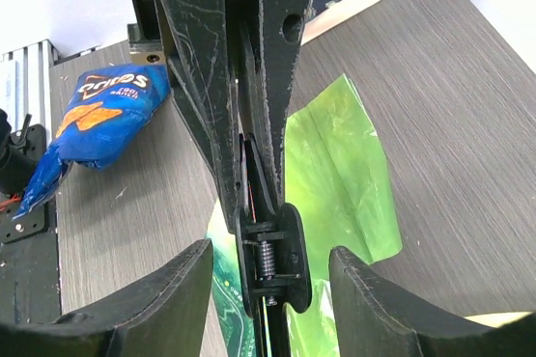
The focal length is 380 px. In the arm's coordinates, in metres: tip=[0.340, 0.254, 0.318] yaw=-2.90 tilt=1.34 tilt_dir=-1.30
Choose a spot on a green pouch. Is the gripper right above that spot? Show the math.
Green pouch: at (338, 186)
Where the gripper would land: (269, 250)
Gap right in the image ≈ 0.034 m
Gap up in the image ≈ 0.082 m
Image right, in the arm's axes = (cos(yaw), sin(yaw)) = (cos(-2.90), sin(-2.90)) = (-0.971, -0.239)
Image up, in the arm's axes = (-sin(yaw), cos(yaw)) = (0.239, -0.971)
Move = gap right · image right + gap up · image up = 0.034 · (-0.971, -0.239) + 0.082 · (0.239, -0.971) = (-0.013, -0.088) m
Target = tip + move = (0.340, 0.254) + (-0.013, -0.088) = (0.327, 0.166) m
Distance to move = √((-0.013)² + (-0.088)²) = 0.089 m
Lined up (within 0.02 m)? 0.089 ≥ 0.02, so no
